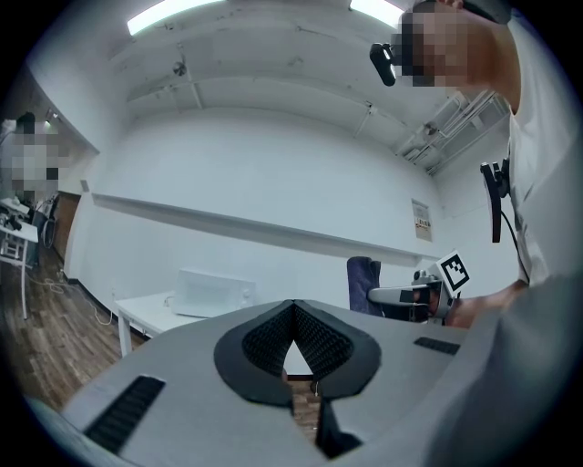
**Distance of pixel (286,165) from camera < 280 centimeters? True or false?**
True.

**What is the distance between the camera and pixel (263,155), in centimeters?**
Around 134.6 centimeters.

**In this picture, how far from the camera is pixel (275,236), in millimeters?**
1326 millimeters from the camera.

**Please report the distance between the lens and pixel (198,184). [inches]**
46.1 inches from the camera.

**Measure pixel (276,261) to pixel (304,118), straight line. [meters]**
The distance is about 1.942 meters.

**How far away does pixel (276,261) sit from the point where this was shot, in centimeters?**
That's 127.3 centimeters.

